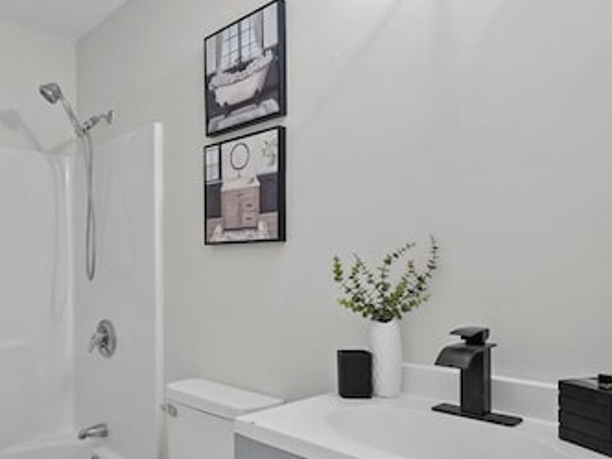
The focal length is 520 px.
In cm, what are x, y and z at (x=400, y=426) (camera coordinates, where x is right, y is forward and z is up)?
(21, 128, -47)

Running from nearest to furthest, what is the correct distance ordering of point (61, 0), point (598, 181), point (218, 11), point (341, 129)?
point (598, 181)
point (341, 129)
point (218, 11)
point (61, 0)

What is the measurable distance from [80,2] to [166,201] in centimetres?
109

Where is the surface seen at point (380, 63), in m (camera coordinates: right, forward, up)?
(0.18, 1.54, 0.45)

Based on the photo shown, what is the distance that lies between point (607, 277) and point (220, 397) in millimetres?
1071

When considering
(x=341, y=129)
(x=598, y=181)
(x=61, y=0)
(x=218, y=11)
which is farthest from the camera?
(x=61, y=0)

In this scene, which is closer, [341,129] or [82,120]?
[341,129]

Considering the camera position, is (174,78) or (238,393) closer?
(238,393)

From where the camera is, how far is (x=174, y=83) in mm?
2092

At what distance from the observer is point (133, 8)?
7.69ft

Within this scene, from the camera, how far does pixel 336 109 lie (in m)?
1.61

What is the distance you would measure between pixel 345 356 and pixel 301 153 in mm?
645

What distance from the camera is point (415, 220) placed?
1441mm

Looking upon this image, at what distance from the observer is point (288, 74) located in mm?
1726

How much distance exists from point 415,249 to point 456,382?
341 mm

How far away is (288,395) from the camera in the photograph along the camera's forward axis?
1647 mm

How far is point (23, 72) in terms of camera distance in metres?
2.50

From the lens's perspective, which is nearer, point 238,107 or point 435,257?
point 435,257

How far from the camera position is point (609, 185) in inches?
47.3

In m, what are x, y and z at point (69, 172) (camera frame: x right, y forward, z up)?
(-1.24, 2.58, 0.31)

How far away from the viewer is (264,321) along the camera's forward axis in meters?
1.74

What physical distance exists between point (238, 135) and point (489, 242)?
911 mm

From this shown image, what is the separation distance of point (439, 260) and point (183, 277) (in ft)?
3.34
